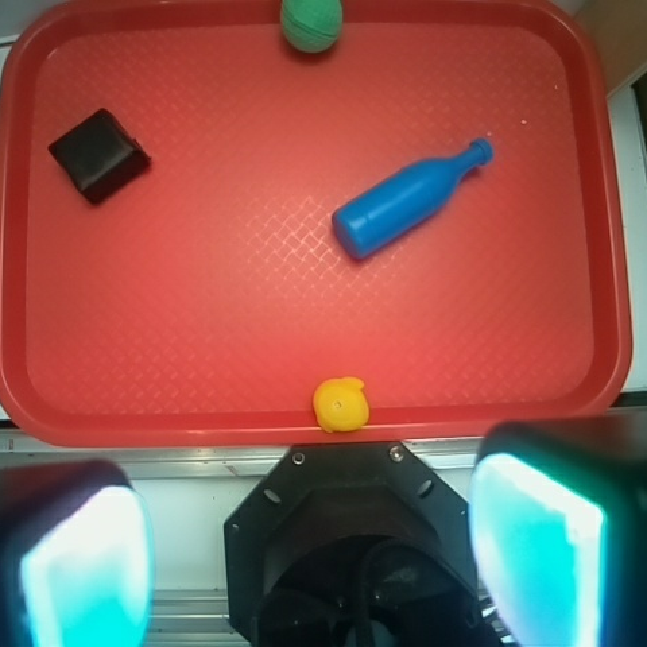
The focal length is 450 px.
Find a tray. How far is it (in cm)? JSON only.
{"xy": [20, 243], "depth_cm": 27.9}
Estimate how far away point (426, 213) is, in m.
0.276
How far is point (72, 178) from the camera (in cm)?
27.1
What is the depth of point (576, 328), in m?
0.296
